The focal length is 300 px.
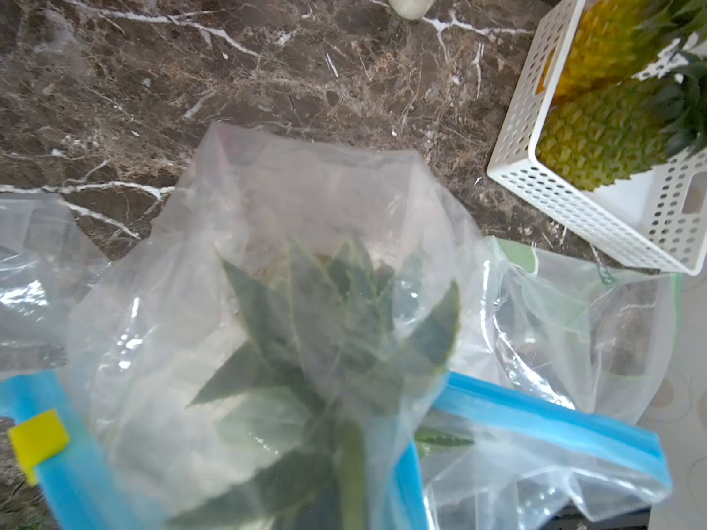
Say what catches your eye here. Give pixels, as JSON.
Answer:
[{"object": "blue zip strip", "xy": [552, 426]}]

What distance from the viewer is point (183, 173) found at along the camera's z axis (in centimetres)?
30.1

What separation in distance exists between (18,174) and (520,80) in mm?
595

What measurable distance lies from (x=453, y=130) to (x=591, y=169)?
164mm

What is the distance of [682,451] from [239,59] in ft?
2.90

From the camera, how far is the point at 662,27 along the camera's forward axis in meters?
0.32

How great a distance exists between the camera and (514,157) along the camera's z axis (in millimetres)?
375

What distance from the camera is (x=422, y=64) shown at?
0.39 meters

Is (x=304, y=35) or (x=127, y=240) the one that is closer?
(x=127, y=240)

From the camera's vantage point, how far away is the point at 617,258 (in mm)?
503

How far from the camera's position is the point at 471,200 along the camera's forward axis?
42.0cm

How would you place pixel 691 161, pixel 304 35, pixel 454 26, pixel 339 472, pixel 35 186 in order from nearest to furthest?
1. pixel 339 472
2. pixel 35 186
3. pixel 304 35
4. pixel 454 26
5. pixel 691 161

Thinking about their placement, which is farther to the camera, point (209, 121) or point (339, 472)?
point (209, 121)

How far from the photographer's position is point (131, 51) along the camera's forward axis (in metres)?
0.28

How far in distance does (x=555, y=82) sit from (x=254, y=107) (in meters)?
0.34

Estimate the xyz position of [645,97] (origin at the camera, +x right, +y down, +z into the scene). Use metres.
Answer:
(0.291, -0.157, 0.311)

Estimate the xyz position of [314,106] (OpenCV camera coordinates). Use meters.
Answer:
(-0.046, -0.174, 0.345)

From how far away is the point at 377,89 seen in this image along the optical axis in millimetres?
370
